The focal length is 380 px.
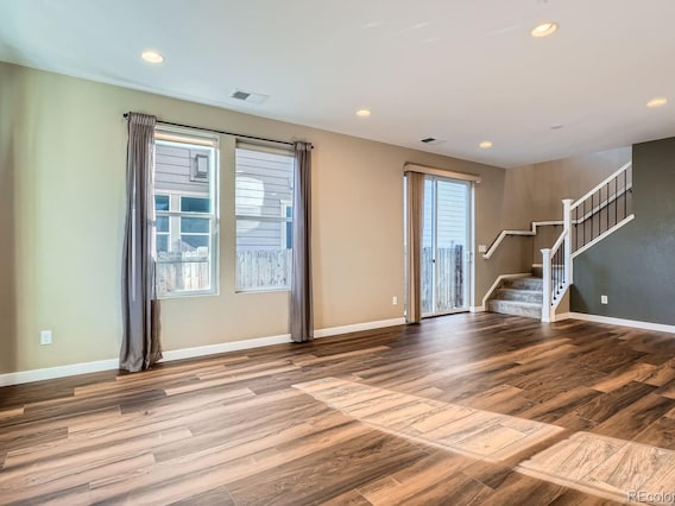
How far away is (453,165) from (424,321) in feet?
8.91

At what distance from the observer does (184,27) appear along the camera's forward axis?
270 centimetres

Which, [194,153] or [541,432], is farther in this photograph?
[194,153]

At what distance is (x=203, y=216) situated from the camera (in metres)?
4.18

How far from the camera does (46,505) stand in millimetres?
1718

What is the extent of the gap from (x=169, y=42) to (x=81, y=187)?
1.61 m

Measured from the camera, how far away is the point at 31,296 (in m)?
3.27

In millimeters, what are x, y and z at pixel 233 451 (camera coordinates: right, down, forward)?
(-612, 1167, 2214)

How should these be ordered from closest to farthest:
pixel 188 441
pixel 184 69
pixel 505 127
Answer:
pixel 188 441, pixel 184 69, pixel 505 127

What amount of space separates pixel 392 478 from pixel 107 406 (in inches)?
85.5

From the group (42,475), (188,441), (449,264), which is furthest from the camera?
(449,264)

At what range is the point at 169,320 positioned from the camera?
3.92 meters

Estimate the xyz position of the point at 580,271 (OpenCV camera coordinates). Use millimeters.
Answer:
(4069, 310, 6573)

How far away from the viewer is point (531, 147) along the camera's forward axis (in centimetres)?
604

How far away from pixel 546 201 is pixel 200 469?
8.53 metres

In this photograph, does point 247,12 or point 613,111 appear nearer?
point 247,12

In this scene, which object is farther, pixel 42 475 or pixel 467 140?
pixel 467 140

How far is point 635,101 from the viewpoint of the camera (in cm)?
418

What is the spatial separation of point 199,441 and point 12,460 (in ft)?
3.30

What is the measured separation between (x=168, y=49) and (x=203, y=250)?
6.64 ft

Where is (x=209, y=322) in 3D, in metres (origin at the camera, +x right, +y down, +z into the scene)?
(-1.42, 0.77, 4.19)

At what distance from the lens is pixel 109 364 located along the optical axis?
3.61 meters

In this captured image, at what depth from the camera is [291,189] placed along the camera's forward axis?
4829mm
